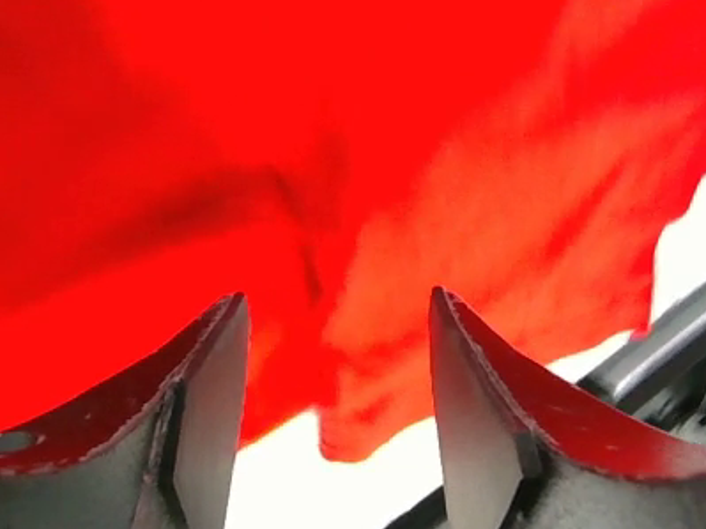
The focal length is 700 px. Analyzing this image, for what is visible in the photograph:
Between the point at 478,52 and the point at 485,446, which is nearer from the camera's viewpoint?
the point at 485,446

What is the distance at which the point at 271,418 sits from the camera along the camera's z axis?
22.2cm

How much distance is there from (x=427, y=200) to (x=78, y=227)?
3.83 inches

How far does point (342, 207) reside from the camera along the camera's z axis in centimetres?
18.6

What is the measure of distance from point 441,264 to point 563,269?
6.9cm

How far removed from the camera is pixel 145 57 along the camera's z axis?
5.58 inches

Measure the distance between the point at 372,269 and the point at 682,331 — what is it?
0.216 meters

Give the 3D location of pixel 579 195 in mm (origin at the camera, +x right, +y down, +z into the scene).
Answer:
(81, -25, 247)

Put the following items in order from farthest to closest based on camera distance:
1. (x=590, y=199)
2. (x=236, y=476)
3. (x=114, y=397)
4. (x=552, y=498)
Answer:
1. (x=590, y=199)
2. (x=236, y=476)
3. (x=114, y=397)
4. (x=552, y=498)

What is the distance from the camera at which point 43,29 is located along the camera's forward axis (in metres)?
0.130

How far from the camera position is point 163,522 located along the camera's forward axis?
8.4cm

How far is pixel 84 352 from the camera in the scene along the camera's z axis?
168mm

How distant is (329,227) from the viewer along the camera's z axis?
0.189m

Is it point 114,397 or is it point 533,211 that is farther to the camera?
point 533,211

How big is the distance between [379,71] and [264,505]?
155 millimetres

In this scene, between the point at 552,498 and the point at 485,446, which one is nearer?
the point at 552,498

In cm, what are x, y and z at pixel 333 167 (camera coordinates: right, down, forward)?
(-0.5, -2.5, 17.8)

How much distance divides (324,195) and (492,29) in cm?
6.4

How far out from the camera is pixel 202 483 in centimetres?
10.4

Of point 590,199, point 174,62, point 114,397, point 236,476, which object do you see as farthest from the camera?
point 590,199

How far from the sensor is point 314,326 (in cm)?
21.0

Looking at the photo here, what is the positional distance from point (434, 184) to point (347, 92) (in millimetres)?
43

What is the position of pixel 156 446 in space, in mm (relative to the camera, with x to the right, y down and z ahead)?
(-23, 21, 81)
